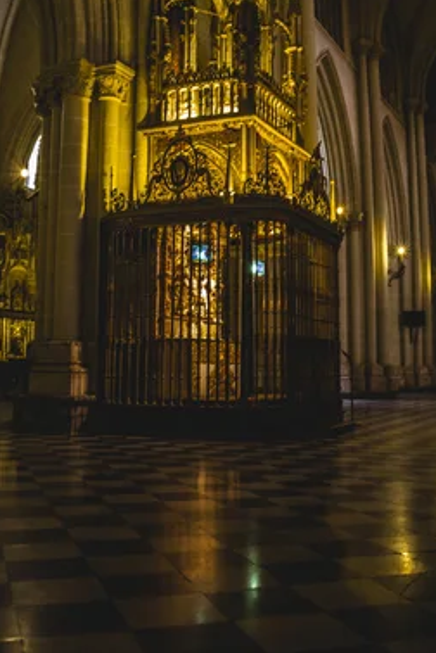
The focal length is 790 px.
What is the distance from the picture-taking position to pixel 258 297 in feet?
37.4

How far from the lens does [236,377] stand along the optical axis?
11933mm

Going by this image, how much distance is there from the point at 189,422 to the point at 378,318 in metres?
13.3

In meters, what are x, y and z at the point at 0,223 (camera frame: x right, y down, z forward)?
(-7.13, -3.38, 25.81)

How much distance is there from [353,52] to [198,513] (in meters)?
21.9

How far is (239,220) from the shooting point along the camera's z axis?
11.3 m

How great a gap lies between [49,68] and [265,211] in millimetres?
5582

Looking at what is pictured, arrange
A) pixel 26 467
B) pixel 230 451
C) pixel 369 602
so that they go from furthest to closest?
pixel 230 451
pixel 26 467
pixel 369 602

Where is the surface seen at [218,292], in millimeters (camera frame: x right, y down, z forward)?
(12, -522, 12158)

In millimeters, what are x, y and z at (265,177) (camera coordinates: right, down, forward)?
(704, -2213, 11616)

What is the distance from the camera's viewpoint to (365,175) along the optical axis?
24015 mm

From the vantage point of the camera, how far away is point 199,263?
38.4ft

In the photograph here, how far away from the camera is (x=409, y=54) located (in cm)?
3022

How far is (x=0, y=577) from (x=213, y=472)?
399 cm

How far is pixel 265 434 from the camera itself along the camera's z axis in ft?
36.7

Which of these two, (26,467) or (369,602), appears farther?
(26,467)

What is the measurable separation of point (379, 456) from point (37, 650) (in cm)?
654

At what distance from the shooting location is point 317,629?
311cm

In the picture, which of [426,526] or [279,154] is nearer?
[426,526]

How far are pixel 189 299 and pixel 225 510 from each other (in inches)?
236

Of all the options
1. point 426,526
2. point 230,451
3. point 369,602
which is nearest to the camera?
point 369,602

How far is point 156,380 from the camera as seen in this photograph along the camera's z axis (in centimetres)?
1178

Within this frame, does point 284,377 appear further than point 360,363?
No
